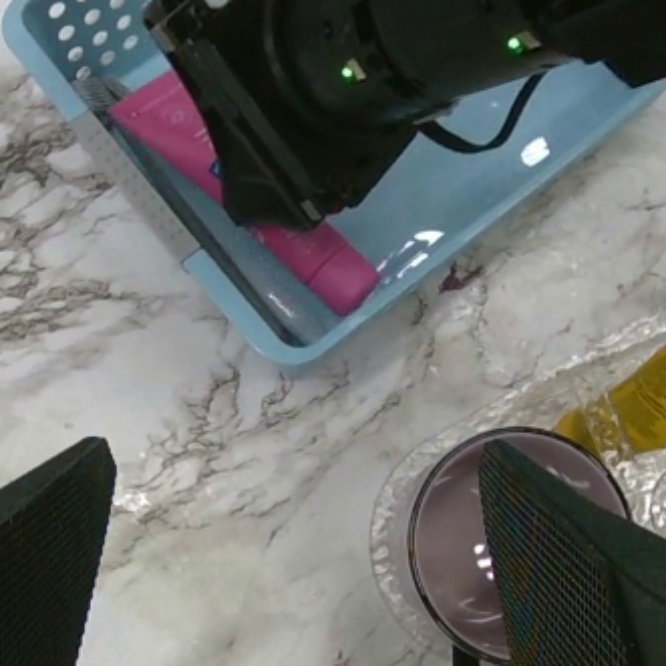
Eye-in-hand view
| fingers to the pink tube forward along the gripper's axis | 24.6 cm. |
| the tray at <71, 27> sideways correction | Left 11.7 cm. |
| the pink tube L/R of the fingertips | Left. |
